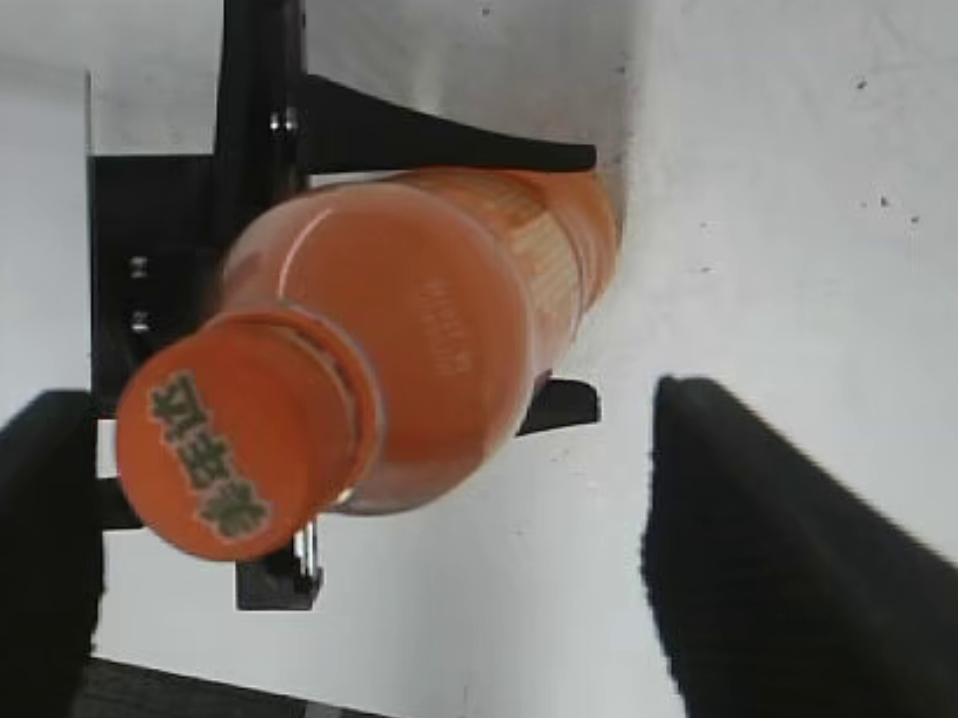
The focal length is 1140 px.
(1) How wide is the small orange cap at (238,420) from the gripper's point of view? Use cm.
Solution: I'd say 3.2 centimetres.
